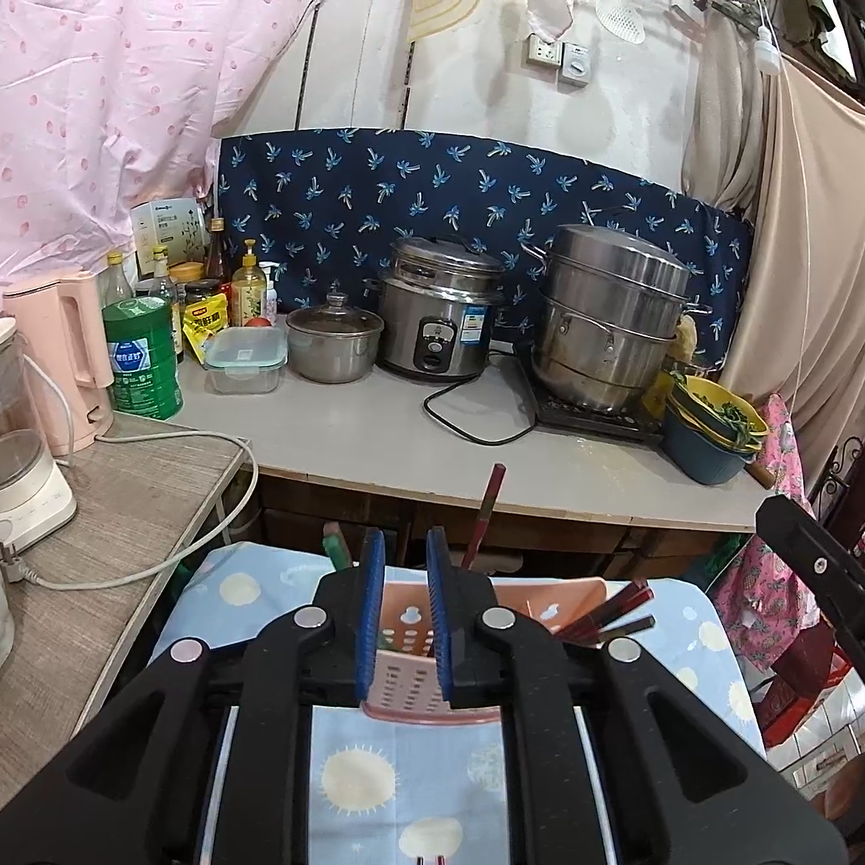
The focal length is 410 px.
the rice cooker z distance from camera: 731 millimeters
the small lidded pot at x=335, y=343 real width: 190 millimeters
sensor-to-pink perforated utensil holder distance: 248 millimeters
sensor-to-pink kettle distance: 384 millimeters
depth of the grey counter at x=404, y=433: 652 millimeters
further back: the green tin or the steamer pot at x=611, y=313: The steamer pot
